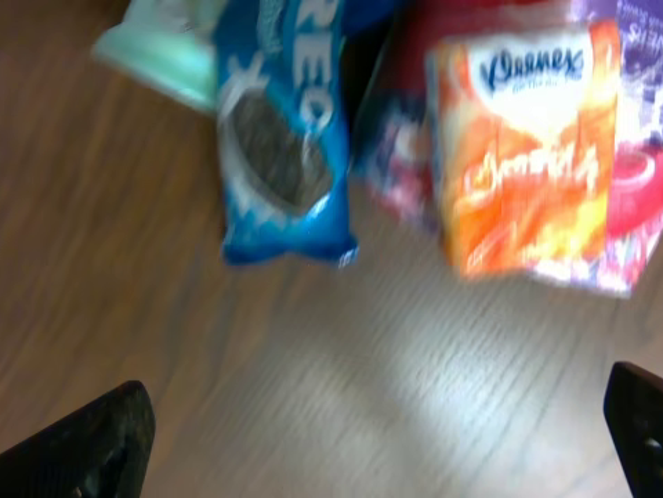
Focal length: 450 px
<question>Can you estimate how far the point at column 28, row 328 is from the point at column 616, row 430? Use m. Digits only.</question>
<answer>0.245</answer>
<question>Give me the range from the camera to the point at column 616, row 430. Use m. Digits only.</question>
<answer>0.087</answer>
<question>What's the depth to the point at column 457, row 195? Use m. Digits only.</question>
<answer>0.135</answer>
